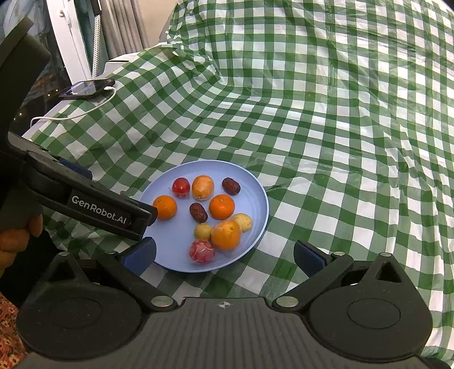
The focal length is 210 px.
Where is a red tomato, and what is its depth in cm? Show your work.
Location: (180, 187)
Edges: (181, 177), (181, 198)
Apparent span = 198 − 177 = 21 px
Actual span ≈ 3.5 cm
Distance = focal length × actual span ÷ apparent span = 210 × 3.5 ÷ 21 = 35.0 cm
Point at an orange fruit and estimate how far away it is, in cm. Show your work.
Location: (221, 204)
Edges: (210, 212), (233, 201)
Apparent span = √((233 − 210)² + (212 − 201)²) = 25 px
Actual span ≈ 3.6 cm
Distance = focal length × actual span ÷ apparent span = 210 × 3.6 ÷ 25 = 30.2 cm
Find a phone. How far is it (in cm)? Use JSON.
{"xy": [85, 90], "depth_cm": 35.4}
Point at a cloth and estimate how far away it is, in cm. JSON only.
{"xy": [330, 99], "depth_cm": 47.1}
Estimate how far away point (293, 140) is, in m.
0.421
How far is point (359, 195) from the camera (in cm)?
30.8
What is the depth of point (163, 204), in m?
0.305
